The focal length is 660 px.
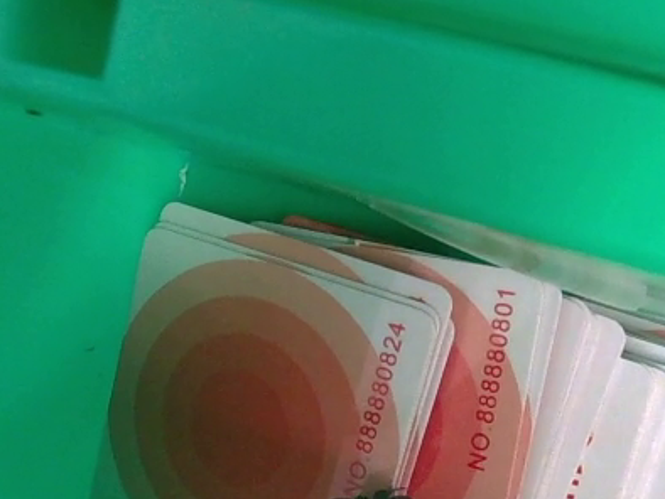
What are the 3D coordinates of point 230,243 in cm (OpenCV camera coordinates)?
(-1.5, -0.1, 9.7)

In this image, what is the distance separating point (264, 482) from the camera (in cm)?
9.5

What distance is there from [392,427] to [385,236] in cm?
2.8

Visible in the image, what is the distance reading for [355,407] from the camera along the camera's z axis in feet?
0.299

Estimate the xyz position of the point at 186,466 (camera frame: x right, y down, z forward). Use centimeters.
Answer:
(-2.2, 3.3, 10.0)

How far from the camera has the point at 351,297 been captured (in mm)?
91

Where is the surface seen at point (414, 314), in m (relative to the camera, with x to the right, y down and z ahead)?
(0.011, 0.009, 0.089)

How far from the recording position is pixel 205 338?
0.323ft

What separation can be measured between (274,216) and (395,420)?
0.036 metres

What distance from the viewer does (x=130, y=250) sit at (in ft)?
0.339

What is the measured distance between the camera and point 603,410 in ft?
0.302

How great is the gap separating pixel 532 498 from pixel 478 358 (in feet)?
0.072

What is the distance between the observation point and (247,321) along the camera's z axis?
9.6 centimetres

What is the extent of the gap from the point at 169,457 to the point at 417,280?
0.155ft

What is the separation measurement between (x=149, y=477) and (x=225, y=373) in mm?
22

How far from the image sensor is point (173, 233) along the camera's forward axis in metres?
0.100

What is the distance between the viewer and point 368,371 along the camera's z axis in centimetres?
9.1

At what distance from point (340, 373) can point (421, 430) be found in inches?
0.54
